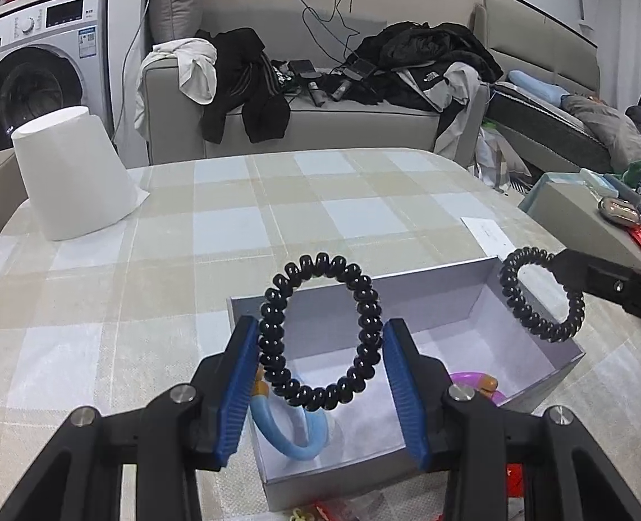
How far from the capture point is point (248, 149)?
1.07m

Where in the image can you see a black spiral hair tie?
[319, 330]

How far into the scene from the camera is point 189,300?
0.25m

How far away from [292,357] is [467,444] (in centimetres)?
16.2

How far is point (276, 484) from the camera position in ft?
0.34

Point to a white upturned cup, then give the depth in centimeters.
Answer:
[72, 173], 26.3 centimeters

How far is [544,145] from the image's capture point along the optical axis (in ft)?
5.01

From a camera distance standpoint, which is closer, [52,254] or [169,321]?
[169,321]

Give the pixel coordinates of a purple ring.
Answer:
(474, 378)

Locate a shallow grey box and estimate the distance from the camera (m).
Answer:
(422, 303), 0.222 m

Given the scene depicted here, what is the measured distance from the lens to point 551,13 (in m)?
1.73

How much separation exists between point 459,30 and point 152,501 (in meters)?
1.67

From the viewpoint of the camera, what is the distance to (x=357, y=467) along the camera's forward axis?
11.4cm

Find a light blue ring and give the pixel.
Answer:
(288,434)

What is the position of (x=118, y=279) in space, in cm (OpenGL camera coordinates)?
(-17.0, -1.8, -25.7)

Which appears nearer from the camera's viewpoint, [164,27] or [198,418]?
[198,418]

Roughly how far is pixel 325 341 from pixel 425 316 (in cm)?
7.3

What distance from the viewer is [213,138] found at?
1.00 m

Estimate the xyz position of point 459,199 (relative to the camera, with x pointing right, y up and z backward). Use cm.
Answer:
(18.6, 8.1, -43.2)

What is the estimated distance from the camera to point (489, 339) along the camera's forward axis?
0.23m

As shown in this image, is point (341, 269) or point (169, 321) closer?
point (341, 269)

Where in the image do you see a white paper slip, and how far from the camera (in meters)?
(488, 232), 0.370 meters

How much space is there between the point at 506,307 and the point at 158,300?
10.08 inches
